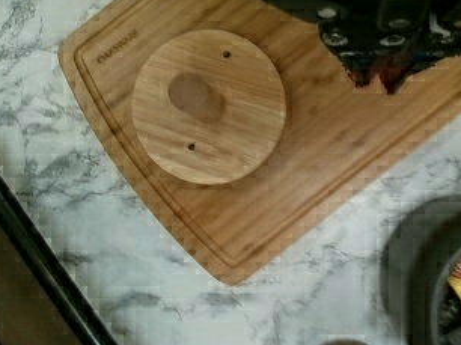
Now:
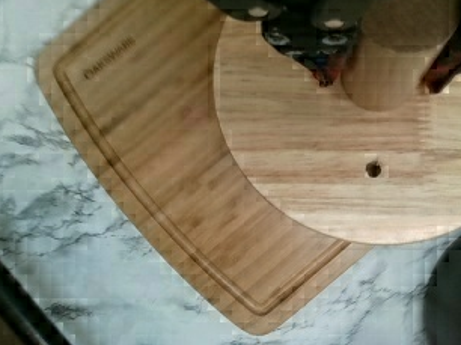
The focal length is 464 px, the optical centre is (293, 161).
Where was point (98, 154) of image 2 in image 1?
[104, 124]
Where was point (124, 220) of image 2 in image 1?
[123, 182]
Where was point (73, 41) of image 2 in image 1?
[91, 31]
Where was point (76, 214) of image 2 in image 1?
[84, 175]
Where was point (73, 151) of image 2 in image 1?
[85, 123]
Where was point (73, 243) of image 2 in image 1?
[81, 199]
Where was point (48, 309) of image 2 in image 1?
[58, 255]
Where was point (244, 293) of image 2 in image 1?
[220, 247]
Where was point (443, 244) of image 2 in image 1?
[398, 216]
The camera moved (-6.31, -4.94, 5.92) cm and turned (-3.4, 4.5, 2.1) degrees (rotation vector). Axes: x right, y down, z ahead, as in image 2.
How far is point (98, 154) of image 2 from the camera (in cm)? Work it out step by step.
Match in image 1: (104, 124)
Lens distortion: small
With the camera's turn undone = (104, 124) rotated by (3.4, -4.5, -2.1) degrees = (57, 102)
Shift in y = 102 - 154 = -52 px
Pixels from centre = 102 - 161 = -59 px
Depth = (focal length · move down - pixels from centre · move ahead) / shift = (464 · (-4.94) - (-59) · 5.92) / (-52) = (-2292.16 - (-349.28)) / (-52) = -1942.88 / (-52) = 37.4 cm
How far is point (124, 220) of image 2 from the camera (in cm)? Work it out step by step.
Match in image 1: (123, 182)
Lens distortion: small
With the camera's turn undone = (123, 182) rotated by (3.4, -4.5, -2.1) degrees = (81, 162)
Shift in y = 162 - 220 = -58 px
Pixels from centre = 162 - 161 = 1 px
Depth = (focal length · move down - pixels from centre · move ahead) / shift = (464 · (-4.94) - 1 · 5.92) / (-58) = (-2292.16 - 5.92) / (-58) = -2298.08 / (-58) = 39.6 cm
